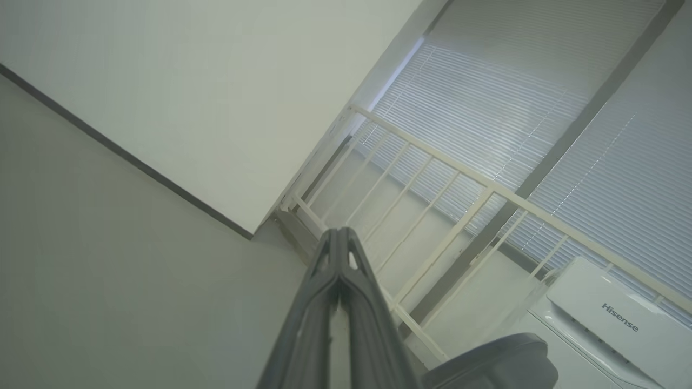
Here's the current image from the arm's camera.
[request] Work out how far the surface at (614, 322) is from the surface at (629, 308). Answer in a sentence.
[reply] A straight line from the surface at (614, 322) to the surface at (629, 308) would be 32 mm long.
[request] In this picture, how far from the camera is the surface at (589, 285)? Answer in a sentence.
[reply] The distance between the camera and the surface at (589, 285) comes out to 387 mm.
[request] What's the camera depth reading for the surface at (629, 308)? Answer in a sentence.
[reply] From the viewpoint of this photo, the surface at (629, 308) is 358 mm away.
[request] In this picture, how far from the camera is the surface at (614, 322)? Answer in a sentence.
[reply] From where the picture was taken, the surface at (614, 322) is about 356 mm away.
